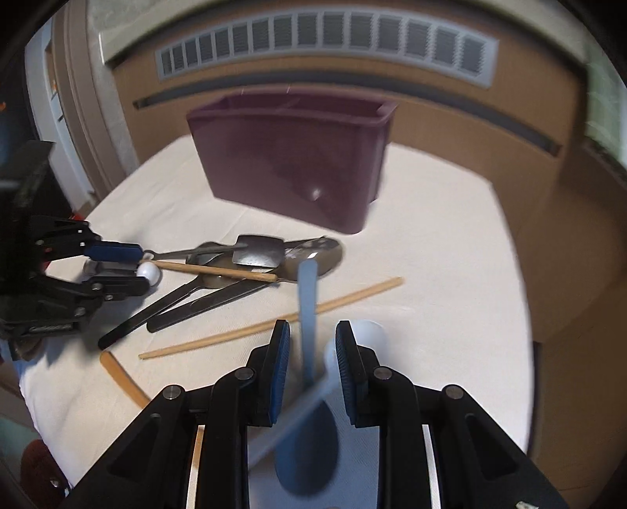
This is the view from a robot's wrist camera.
Distance of pixel x=299, y=198 from the lens in centimeters? Tell me briefly.
Depth: 20 cm.
Distance of pixel x=127, y=334 from the lens in centimeters? Tell me briefly.
Depth: 15 cm.
Distance of pixel x=272, y=234 from the lens in centimeters? Tell me briefly.
Depth: 21 cm.
Distance of pixel x=392, y=69 from the lens in centimeters? Tell me briefly.
Depth: 23 cm.
Distance of pixel x=261, y=313 from the lens in centimeters? Tell me briefly.
Depth: 16 cm.
Distance of pixel x=398, y=83 from the lens in centimeters? Tell me briefly.
Depth: 25 cm.
What depth would a depth sensor at the camera report for pixel x=352, y=249 in centimeters? Answer in a sentence.
It's roughly 20 cm from the lens.
Measure pixel x=272, y=234 to pixel x=352, y=249, straight line. Use centimeters. Tell me briefly.
Close to 7 cm.
